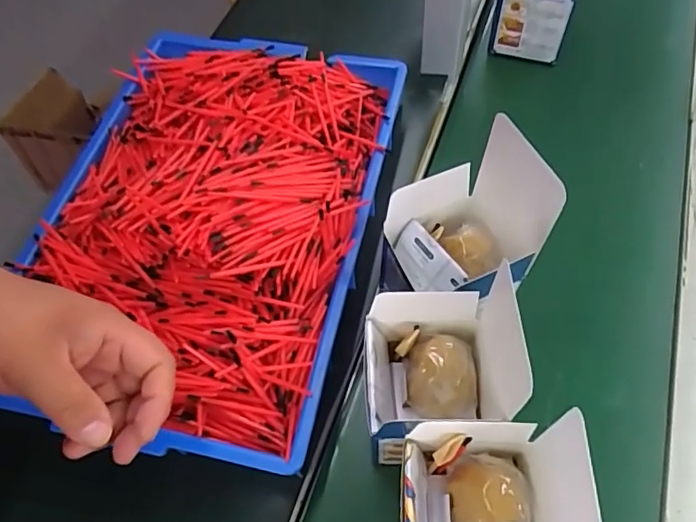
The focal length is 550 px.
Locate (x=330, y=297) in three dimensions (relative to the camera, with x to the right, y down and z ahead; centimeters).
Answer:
(-1.4, 3.0, 44.7)

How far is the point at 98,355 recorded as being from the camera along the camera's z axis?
33.1cm

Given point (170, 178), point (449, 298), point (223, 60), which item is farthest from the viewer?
point (223, 60)

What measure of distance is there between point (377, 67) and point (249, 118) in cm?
16.1

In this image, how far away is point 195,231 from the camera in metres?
0.437

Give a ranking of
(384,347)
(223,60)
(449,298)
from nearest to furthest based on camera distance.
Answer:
(449,298)
(384,347)
(223,60)

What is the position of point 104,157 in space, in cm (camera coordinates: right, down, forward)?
(-23.3, -9.9, 53.5)

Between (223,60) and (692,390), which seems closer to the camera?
(692,390)

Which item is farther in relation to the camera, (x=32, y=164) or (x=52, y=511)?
(x=32, y=164)

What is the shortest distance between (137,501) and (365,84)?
44.5 cm

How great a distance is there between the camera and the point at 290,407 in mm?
421

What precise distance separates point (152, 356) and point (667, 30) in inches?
26.94

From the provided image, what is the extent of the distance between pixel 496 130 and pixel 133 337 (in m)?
0.268

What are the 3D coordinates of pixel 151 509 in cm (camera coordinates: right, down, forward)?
(-15.3, 19.4, 42.9)

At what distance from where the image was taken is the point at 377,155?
1.723 ft

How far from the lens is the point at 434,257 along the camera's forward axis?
414 mm

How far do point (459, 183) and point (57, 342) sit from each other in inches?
11.40

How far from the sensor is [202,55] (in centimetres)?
59.6

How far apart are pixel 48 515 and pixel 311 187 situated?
0.326 meters

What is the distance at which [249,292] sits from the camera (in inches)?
17.25

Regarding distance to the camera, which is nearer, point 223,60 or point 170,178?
point 170,178

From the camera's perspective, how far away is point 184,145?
0.497m

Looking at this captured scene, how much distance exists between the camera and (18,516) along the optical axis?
423mm
